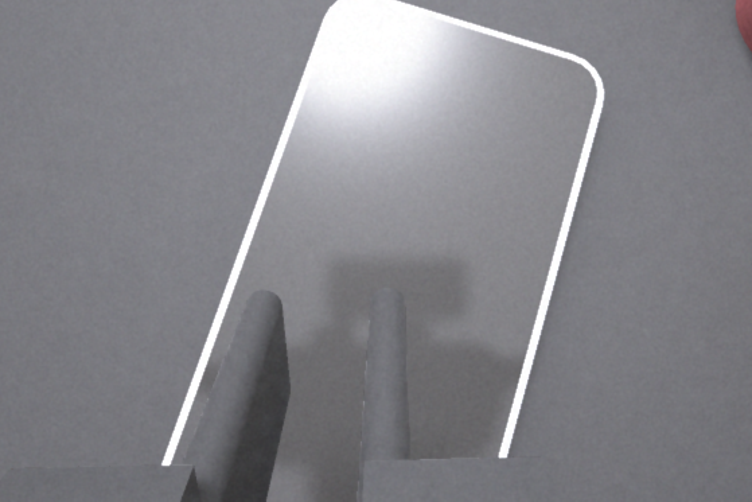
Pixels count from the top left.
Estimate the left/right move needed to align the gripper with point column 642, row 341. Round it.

Right by 7 cm

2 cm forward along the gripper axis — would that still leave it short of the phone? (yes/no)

Yes

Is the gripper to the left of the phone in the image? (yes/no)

Yes

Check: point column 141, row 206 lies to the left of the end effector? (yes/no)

Yes

